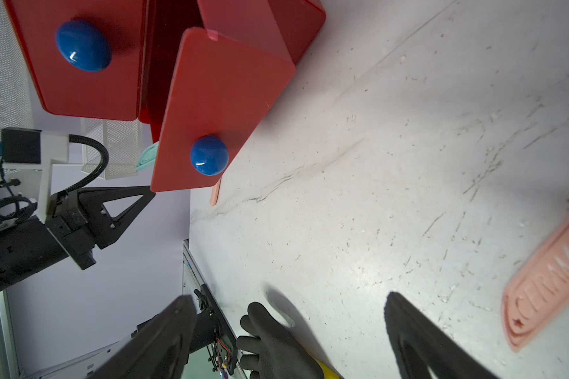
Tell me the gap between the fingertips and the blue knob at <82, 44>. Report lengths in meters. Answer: ~0.205 m
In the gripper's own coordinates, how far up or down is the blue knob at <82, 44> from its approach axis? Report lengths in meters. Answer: 0.101 m up
